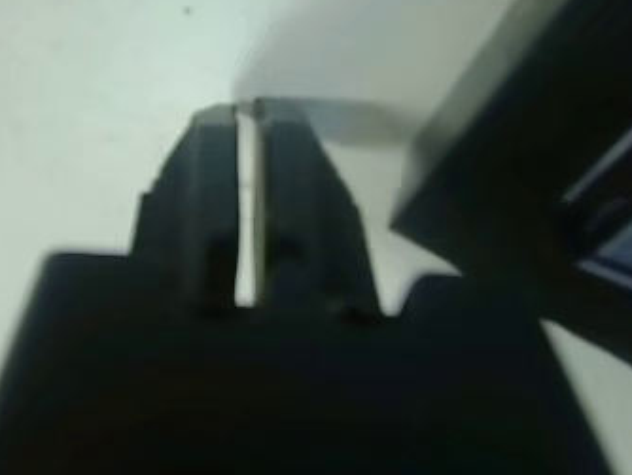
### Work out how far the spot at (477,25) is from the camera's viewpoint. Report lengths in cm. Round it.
It's about 9 centimeters away.

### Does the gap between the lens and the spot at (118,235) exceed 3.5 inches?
yes

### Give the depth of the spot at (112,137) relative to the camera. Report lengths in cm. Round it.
It's roughly 12 centimeters from the lens.

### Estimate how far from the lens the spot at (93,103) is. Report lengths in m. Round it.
Estimated at 0.12 meters.

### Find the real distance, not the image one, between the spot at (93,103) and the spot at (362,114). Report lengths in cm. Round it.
It's about 6 centimeters.

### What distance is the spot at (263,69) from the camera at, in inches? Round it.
Its depth is about 4 inches.

